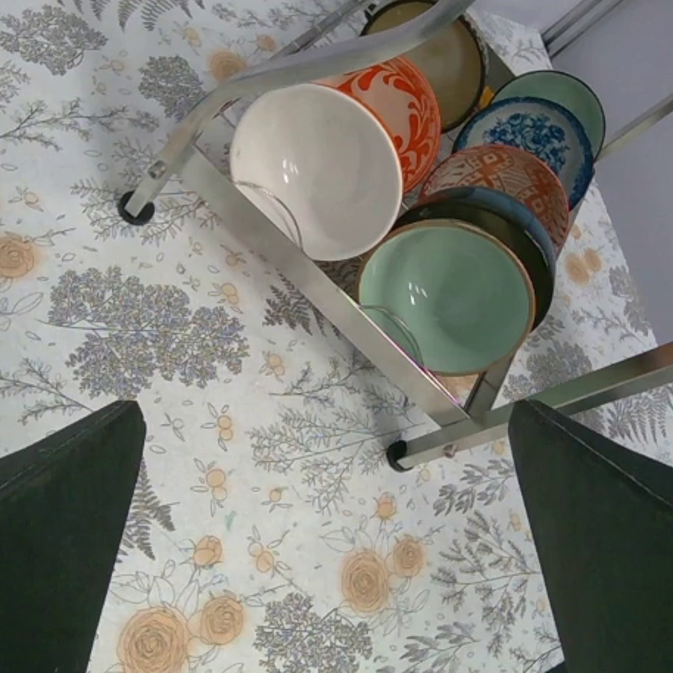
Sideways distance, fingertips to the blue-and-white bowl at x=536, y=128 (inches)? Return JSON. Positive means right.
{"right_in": 6.5}
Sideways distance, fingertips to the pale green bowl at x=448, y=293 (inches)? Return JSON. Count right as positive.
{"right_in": 3.1}
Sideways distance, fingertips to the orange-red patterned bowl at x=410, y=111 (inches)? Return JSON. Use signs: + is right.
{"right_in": 1.9}
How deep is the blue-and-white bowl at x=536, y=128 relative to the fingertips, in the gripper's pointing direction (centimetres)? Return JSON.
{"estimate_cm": 37.9}
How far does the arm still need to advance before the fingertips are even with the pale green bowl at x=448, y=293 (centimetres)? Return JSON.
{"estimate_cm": 22.2}
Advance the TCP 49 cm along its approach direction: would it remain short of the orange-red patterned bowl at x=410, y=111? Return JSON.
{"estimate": false}
